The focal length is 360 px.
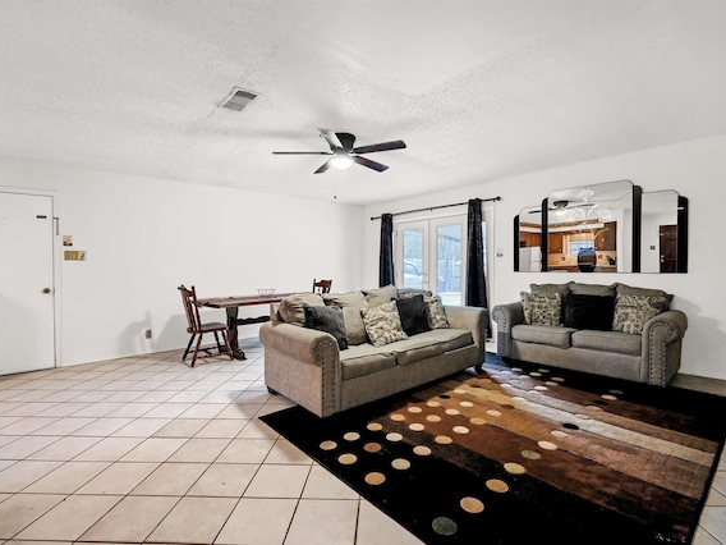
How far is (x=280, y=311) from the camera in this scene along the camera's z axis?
3.23 metres

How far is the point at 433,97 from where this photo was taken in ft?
8.75

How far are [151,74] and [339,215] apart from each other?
4.75 m

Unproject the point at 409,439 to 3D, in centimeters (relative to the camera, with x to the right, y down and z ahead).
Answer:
(31, 110, 239)

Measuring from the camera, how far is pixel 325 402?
2.62m

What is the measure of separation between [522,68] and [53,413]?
4.25 meters

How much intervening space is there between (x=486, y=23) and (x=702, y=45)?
50.7 inches

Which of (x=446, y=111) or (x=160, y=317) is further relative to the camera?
(x=160, y=317)

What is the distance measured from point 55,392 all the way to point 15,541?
231 cm

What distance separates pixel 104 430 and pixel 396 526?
7.24 feet

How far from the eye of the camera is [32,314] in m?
4.04

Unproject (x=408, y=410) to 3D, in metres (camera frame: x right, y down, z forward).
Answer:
(0.36, 1.09, 2.87)

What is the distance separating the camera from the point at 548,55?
2147 mm

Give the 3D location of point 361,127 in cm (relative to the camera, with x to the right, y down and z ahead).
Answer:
(-2, -127, 318)

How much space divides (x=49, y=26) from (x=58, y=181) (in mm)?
3065

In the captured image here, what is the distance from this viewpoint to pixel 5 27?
1846 millimetres

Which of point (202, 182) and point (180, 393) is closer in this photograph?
point (180, 393)

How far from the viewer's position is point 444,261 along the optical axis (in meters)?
6.04

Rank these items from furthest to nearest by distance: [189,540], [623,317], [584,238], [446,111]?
[584,238], [623,317], [446,111], [189,540]

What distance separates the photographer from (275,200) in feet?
19.8

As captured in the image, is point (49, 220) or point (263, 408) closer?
point (263, 408)

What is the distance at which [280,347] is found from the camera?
2968mm

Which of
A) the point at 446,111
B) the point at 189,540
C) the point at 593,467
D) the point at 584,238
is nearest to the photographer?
the point at 189,540
